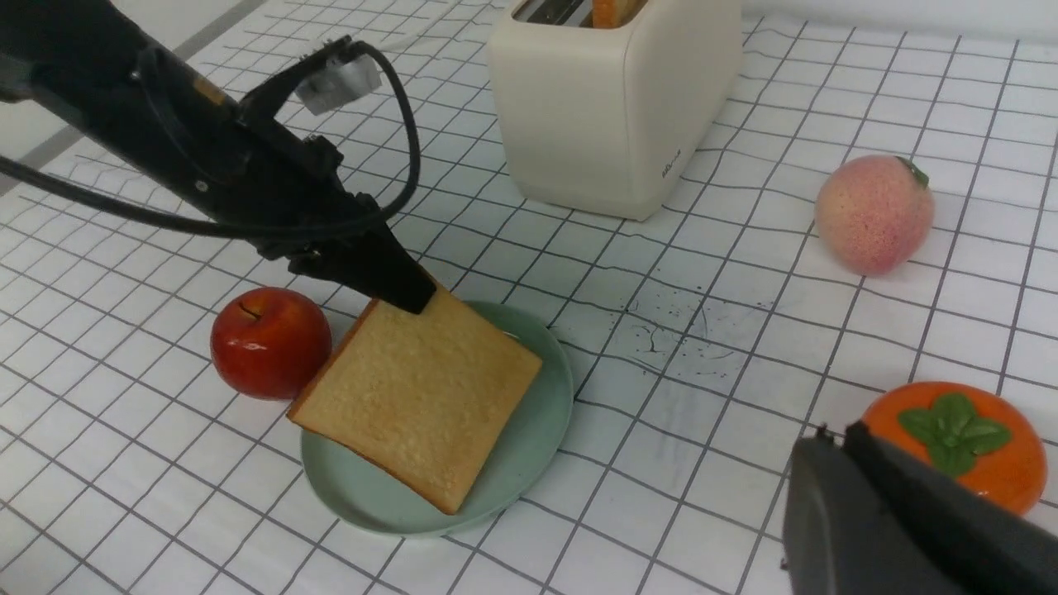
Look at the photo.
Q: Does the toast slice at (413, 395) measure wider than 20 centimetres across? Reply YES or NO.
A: NO
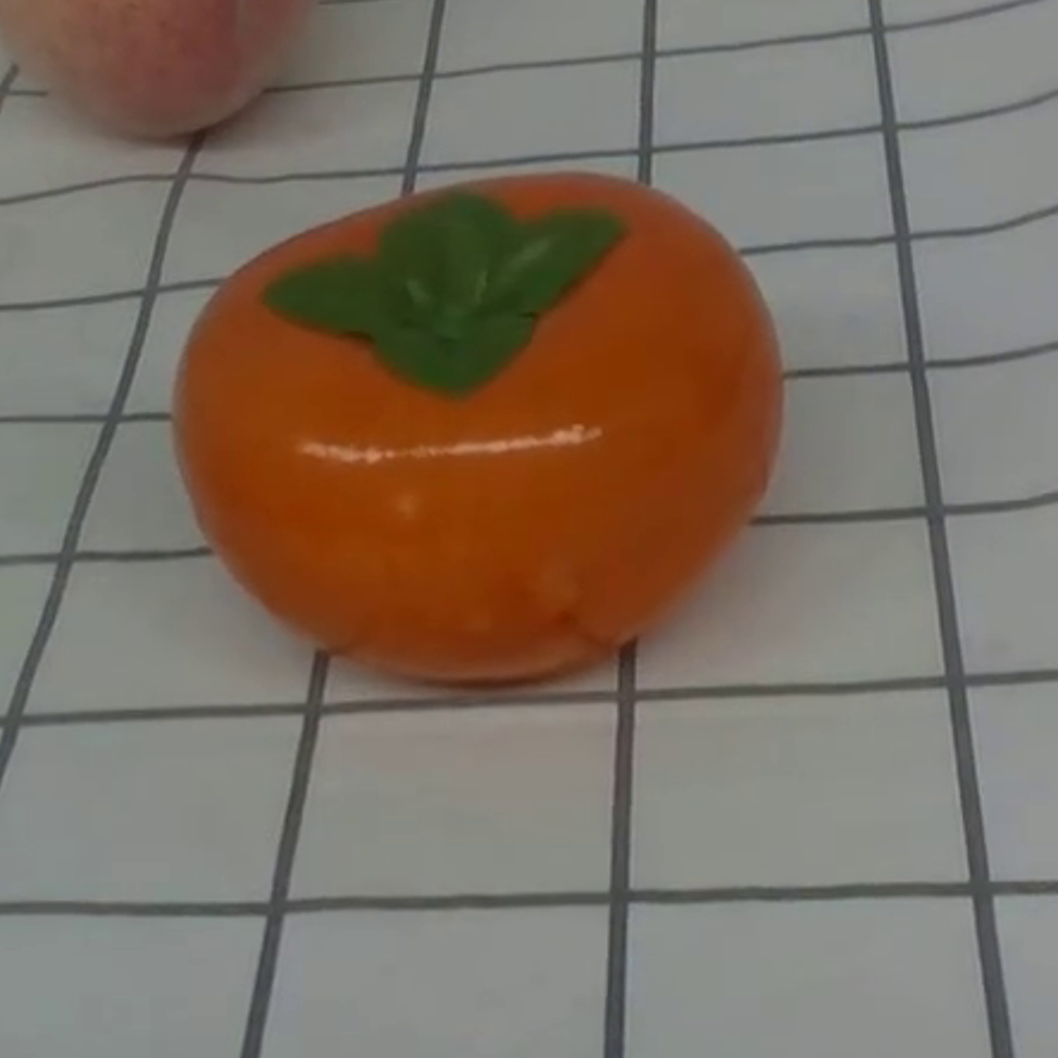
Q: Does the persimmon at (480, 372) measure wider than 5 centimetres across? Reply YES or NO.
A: YES
